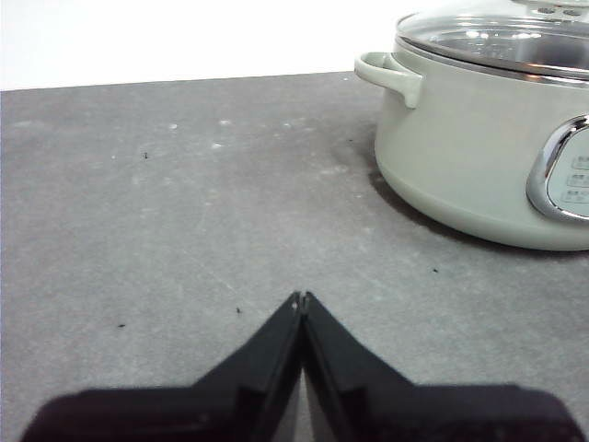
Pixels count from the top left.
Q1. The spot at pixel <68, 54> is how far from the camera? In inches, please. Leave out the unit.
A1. 25.0

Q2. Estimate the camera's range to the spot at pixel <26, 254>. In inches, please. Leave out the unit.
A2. 12.6

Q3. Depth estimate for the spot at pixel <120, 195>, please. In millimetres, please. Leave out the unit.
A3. 391

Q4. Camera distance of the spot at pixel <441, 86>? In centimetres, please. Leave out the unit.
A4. 29.4

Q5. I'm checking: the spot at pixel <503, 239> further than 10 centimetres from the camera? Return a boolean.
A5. True

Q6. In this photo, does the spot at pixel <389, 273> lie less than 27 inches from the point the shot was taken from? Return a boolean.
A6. True

